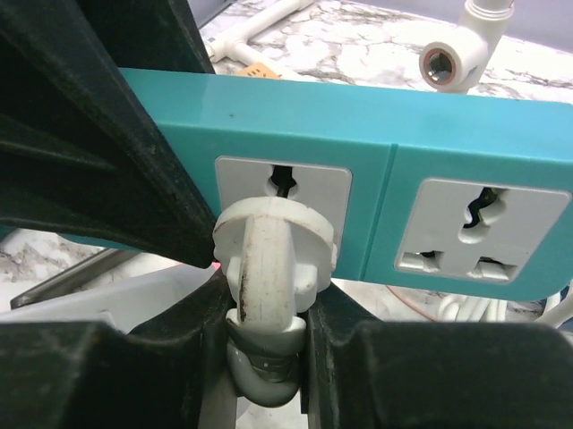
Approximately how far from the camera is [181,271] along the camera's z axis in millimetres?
189

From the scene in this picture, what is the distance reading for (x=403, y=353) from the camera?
0.032 meters

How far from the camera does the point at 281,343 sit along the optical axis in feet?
0.281

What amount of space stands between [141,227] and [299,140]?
0.155 feet

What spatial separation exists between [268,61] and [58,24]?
475 millimetres

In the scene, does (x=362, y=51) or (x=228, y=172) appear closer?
(x=228, y=172)

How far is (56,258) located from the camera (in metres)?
0.383

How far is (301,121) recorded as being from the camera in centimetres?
8.2

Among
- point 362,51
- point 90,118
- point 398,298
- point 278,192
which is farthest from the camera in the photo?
point 362,51

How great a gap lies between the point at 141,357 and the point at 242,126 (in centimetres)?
5.3

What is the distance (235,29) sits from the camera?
543 mm

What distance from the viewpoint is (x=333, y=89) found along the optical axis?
0.305 feet

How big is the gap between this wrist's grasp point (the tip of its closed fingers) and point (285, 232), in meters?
0.070

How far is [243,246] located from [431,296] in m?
0.290

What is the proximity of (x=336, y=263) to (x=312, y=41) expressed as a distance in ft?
1.802

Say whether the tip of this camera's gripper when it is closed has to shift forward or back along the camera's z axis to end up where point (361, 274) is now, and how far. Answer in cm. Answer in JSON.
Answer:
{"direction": "back", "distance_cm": 4.8}

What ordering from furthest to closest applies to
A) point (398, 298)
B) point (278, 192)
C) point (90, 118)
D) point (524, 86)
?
point (524, 86) > point (398, 298) > point (278, 192) > point (90, 118)

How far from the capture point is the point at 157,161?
0.078 metres

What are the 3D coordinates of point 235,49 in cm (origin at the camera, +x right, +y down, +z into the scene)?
(-8.0, -25.1, 52.6)

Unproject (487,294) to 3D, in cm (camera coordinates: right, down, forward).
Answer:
(5.7, 2.2, 9.9)

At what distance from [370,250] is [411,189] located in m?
0.022

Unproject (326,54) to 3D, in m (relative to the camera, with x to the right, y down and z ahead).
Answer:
(0.058, -0.249, 0.539)

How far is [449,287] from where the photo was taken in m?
0.099

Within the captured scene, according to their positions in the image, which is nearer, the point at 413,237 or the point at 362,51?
the point at 413,237

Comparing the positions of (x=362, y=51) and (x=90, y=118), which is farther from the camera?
(x=362, y=51)

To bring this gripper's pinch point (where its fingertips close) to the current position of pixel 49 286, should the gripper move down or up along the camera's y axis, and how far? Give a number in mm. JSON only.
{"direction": "down", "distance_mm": 49}

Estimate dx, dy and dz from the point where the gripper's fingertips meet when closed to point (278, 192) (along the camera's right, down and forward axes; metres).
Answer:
(0.004, -0.026, -0.059)
